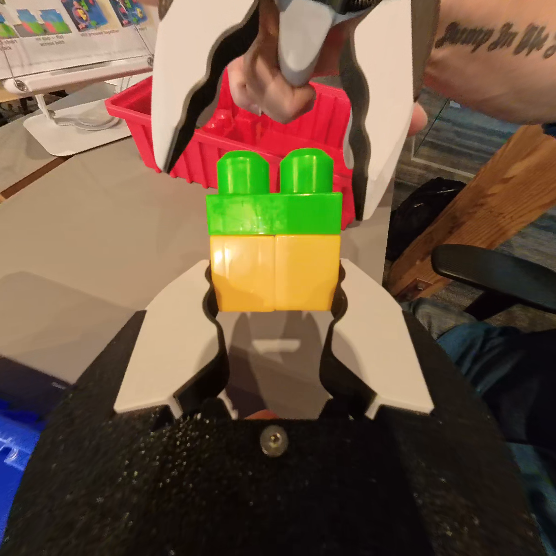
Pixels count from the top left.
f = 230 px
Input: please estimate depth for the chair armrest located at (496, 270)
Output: The chair armrest located at (496, 270) sits about 40.9cm away.
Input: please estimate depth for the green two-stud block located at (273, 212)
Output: The green two-stud block located at (273, 212) sits about 10.9cm away.
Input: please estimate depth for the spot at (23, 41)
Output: The spot at (23, 41) sits about 30.8cm away.
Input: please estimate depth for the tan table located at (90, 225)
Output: The tan table located at (90, 225) sits about 34.9cm away.
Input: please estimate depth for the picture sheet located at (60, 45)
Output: The picture sheet located at (60, 45) sits about 33.1cm away.
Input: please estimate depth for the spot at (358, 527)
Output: The spot at (358, 527) sits about 3.8cm away.
